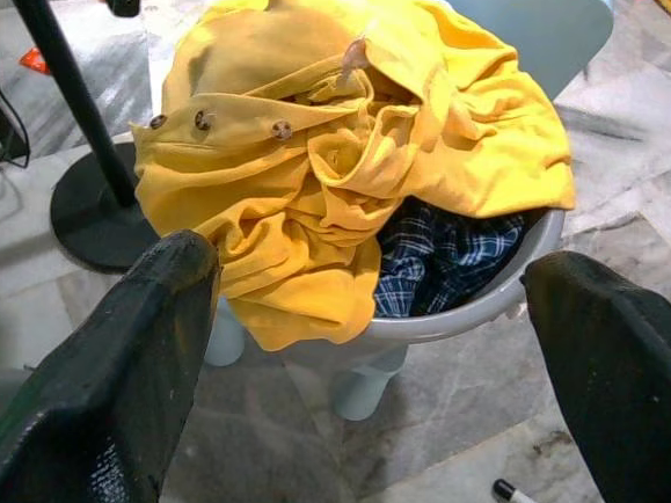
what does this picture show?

two dark gripper fingers are over a gray container holding a yellow garment and a blue plaid cloth, with a marbled tile floor around it and a black round stand base nearby.

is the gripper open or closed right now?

it's open

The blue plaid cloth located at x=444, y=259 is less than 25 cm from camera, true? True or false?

false

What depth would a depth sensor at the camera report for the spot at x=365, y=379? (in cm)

about 71.3 cm

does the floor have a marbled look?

yes, it does

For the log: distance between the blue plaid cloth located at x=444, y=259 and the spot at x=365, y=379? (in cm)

about 39.4 cm

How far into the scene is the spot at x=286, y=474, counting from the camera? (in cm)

about 81.3 cm

